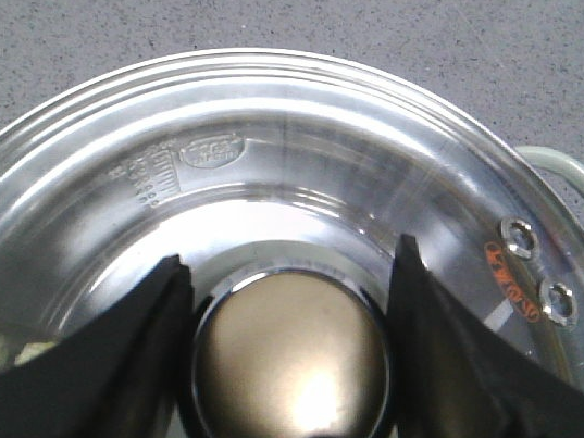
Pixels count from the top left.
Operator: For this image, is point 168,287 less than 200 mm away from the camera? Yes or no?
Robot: Yes
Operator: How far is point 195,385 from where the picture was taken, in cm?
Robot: 10.2 cm
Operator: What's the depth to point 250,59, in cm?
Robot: 20.4 cm
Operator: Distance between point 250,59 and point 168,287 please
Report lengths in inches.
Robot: 5.0 in
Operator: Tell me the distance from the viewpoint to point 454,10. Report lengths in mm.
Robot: 404 mm
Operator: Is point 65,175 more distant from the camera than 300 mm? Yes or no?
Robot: No
